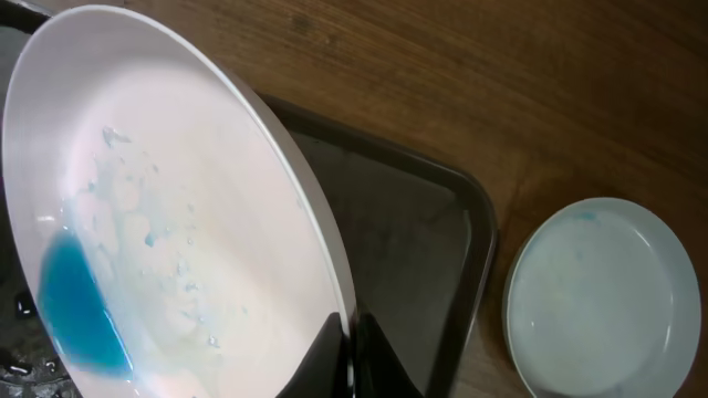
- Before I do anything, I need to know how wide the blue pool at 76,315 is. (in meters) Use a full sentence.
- The true width of the blue pool at 76,315 is 0.026 m.
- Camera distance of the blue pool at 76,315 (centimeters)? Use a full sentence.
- Looking through the camera, the blue pool at 76,315 is about 15.5 cm away.
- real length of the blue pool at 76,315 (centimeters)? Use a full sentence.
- The estimated length of the blue pool at 76,315 is 5.9 cm.
